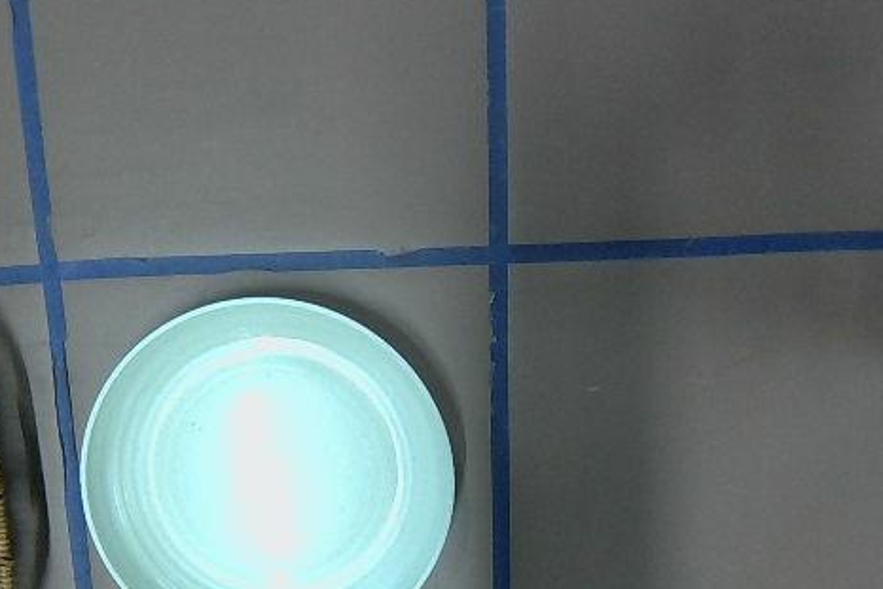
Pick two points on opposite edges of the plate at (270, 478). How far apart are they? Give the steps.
Physical size ≈ 19.6 cm
Edges: (103, 389), (434, 563)
Size in the image = sqrt((434 - 103)^2 + (563 - 389)^2) = 374 px
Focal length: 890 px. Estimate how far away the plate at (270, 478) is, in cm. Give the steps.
Distance from the camera = focal length * physical size / size in the image = 890 * 19.6 / 374 = 46.6 cm
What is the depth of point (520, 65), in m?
0.445
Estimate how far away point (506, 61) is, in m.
0.445
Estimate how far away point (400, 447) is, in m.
0.475
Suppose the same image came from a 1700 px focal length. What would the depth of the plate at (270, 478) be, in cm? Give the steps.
Distance from the camera = focal length * physical size / size in the image = 1700 * 19.6 / 374 = 89.1 cm
